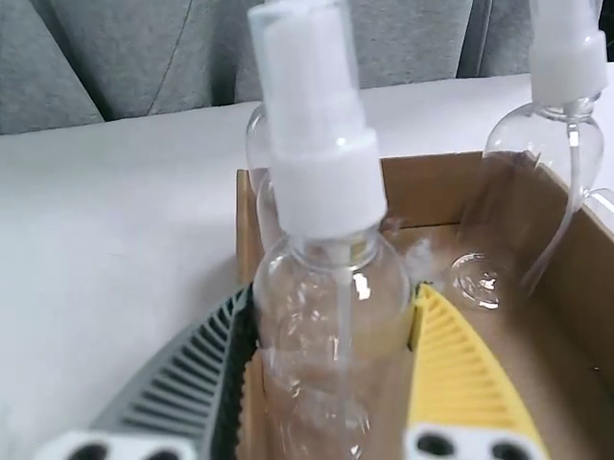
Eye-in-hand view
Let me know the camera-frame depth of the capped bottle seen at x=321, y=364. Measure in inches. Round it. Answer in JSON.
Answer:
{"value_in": 4}
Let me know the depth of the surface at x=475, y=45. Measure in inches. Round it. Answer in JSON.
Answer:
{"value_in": 18}
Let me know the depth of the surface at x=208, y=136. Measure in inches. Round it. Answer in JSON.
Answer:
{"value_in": 17}
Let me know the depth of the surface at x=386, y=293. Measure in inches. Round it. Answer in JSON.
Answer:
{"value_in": 4}
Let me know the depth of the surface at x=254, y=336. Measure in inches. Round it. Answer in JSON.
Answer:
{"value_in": 5}
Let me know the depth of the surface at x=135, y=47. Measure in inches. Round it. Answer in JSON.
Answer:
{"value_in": 16}
